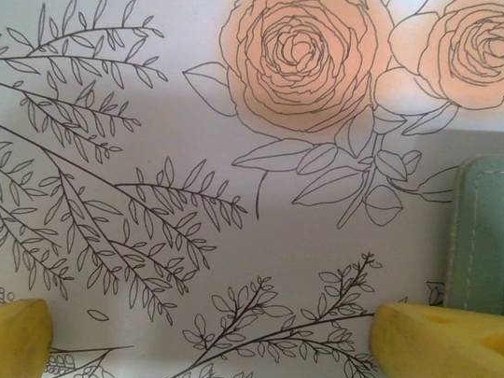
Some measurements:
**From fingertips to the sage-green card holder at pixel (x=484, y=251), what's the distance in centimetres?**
6.1cm

